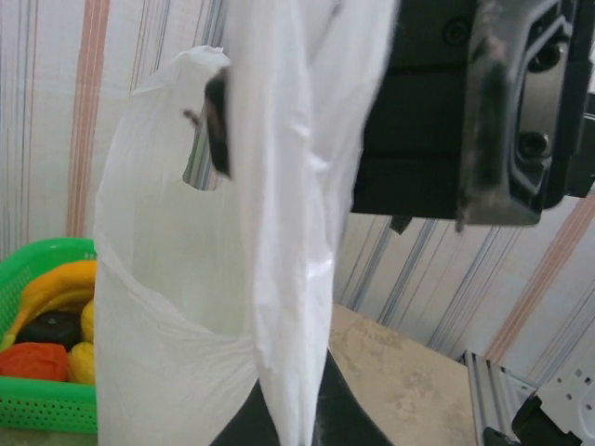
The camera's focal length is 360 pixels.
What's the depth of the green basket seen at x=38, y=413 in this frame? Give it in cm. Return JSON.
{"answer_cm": 34.3}
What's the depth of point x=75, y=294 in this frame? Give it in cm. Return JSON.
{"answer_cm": 46.4}
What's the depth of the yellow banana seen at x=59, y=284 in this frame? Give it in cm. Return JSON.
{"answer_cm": 44.2}
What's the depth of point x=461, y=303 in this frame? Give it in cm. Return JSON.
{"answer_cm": 74.8}
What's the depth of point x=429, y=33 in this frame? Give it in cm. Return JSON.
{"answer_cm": 9.9}
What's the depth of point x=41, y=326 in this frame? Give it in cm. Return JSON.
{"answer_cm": 41.3}
